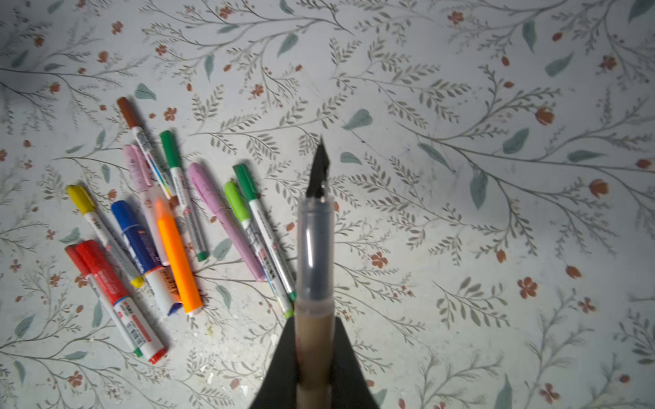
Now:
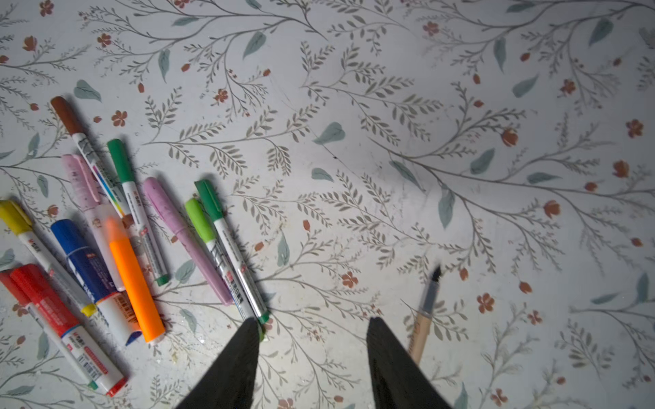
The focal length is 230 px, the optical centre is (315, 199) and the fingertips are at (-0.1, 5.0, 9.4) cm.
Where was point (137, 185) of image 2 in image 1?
[183, 171]
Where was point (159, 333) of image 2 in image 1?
[197, 306]
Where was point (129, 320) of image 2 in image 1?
[172, 292]
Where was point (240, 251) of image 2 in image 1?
[273, 230]
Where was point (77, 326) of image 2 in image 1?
[127, 296]
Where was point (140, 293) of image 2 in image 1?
[181, 269]
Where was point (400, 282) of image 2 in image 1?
[432, 263]
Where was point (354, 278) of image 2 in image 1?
[383, 258]
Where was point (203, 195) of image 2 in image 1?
[240, 179]
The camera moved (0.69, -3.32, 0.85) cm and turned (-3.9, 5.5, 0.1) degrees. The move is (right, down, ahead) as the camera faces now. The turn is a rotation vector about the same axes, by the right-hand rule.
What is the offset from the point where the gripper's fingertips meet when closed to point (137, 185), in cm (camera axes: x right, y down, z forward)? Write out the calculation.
Same point in image 1: (183, 171)
Lens distortion: small
With the camera's turn undone = (183, 171) rotated by (3.9, -5.5, -0.1) degrees = (150, 153)
Disparity in y = 153 − 185 = -32 px
Pixels from centre = 153 − 199 = -46 px
Depth = (focal length × move down − pixels from centre × move ahead) ÷ disparity = (230 × (-3.32) − (-46) × 0.85) ÷ (-32) = (-763.6 − (-39.1)) ÷ (-32) = -724.5 ÷ (-32) = 22.6 cm
Right of the camera = (x − centre x) × depth ÷ focal length = (137 − 315) × 22.6 ÷ 230 = -17.5 cm
Down from the camera = (y − centre y) × depth ÷ focal length = (185 − 199) × 22.6 ÷ 230 = -1.4 cm
From the fingertips = (right, down, depth) − fingertips = (-17.5, -1.4, 22.6) − (-0.1, 5.0, 9.4) = (-17.4, -6.4, 13.2) cm
Would closing now pinch that exact spot? no
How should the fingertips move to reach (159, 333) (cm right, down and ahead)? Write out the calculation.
Same point in image 1: (197, 306)
Lens distortion: small
With the camera's turn undone = (197, 306) rotated by (3.9, -5.5, -0.1) degrees = (172, 293)
Disparity in y = 293 − 333 = -40 px
Pixels from centre = 293 − 199 = 94 px
Depth = (focal length × move down − pixels from centre × move ahead) ÷ disparity = (230 × (-3.32) − 94 × 0.85) ÷ (-40) = (-763.6 − 79.9) ÷ (-40) = -843.5 ÷ (-40) = 21.1 cm
Right of the camera ≈ -14.3 cm
Down from the camera ≈ 11.5 cm
From the fingertips = (right, down, depth) − fingertips = (-14.3, 11.5, 21.1) − (-0.1, 5.0, 9.4) = (-14.2, 6.5, 11.7) cm
Would closing now pinch that exact spot? no
